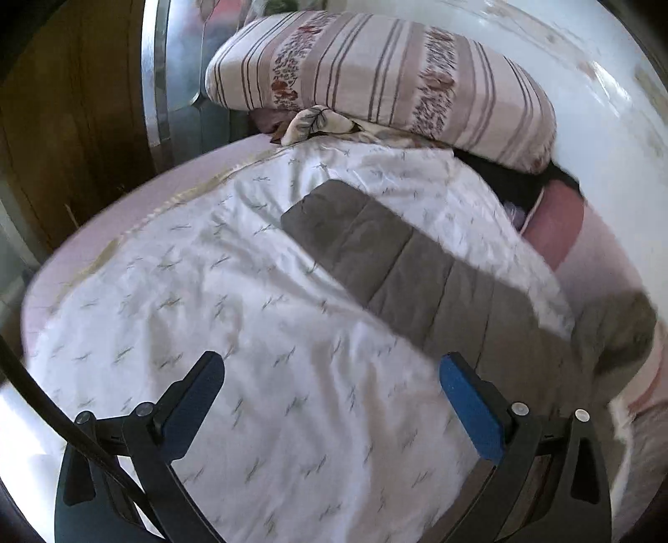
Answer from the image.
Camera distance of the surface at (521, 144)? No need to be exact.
It's 35 centimetres away.
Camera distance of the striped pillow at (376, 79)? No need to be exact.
It's 36 centimetres away.
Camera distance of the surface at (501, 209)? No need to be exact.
It's 43 centimetres away.
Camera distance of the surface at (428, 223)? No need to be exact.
It's 38 centimetres away.
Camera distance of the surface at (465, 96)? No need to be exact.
It's 33 centimetres away.
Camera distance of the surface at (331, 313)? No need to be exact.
It's 26 centimetres away.
